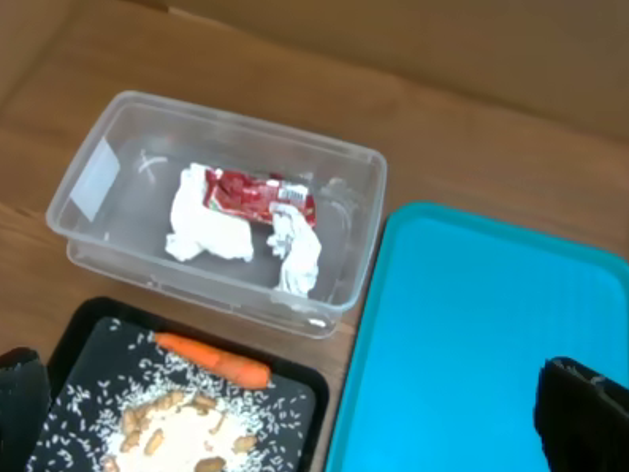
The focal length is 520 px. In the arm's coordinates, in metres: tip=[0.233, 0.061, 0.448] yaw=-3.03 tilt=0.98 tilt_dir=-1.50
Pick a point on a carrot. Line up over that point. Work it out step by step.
Carrot: pixel (236, 368)
Going straight down, the gripper lands at: (260, 467)
Offset right in the image ≈ -0.026 m
Offset up in the image ≈ 0.087 m
Image right, in the arm's axes = (cos(yaw), sin(yaw)) = (cos(-3.03), sin(-3.03)) = (-0.994, -0.111)
Image up, in the arm's axes = (-sin(yaw), cos(yaw)) = (0.111, -0.994)
Move = offset right × image right + offset up × image up = -0.026 × (-0.994, -0.111) + 0.087 × (0.111, -0.994) = (0.036, -0.084) m
Goal = tip + move = (0.233, 0.061) + (0.036, -0.084) = (0.269, -0.023) m
Distance to move = √(0.036² + (-0.084)²) = 0.091 m
Lined up before moving (within 0.02 m)? 0.091 ≥ 0.02, so no
